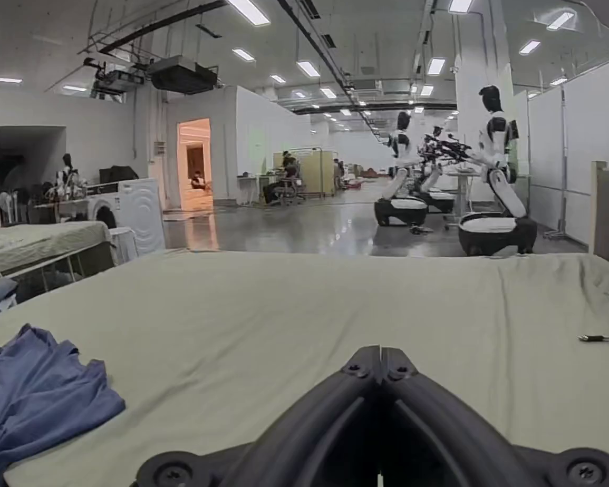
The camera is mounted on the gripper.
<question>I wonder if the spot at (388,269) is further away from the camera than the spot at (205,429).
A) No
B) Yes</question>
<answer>B) Yes</answer>
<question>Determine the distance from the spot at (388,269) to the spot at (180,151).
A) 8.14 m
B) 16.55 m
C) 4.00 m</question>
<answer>A) 8.14 m</answer>
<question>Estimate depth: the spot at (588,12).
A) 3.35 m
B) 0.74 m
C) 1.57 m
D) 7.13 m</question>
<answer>A) 3.35 m</answer>
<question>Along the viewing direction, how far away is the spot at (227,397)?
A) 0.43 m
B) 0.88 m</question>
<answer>A) 0.43 m</answer>
